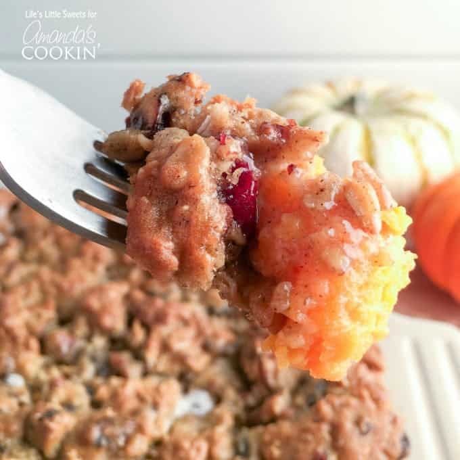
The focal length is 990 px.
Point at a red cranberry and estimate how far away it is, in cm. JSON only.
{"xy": [243, 196], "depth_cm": 16.2}
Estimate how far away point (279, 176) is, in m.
0.163
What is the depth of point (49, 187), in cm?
17.2
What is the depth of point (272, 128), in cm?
16.7
